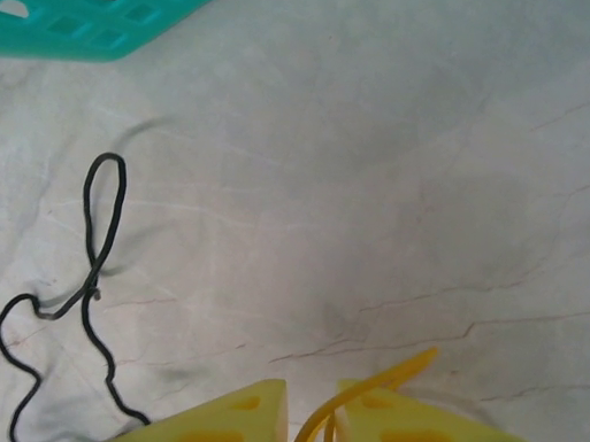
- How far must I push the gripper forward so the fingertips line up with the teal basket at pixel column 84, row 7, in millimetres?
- Around 32 millimetres
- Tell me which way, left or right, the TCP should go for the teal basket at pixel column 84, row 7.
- Left
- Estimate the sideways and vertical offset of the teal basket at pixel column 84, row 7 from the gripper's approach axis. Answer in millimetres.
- 45 millimetres to the left, 73 millimetres up
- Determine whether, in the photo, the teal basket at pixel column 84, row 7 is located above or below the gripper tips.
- Above
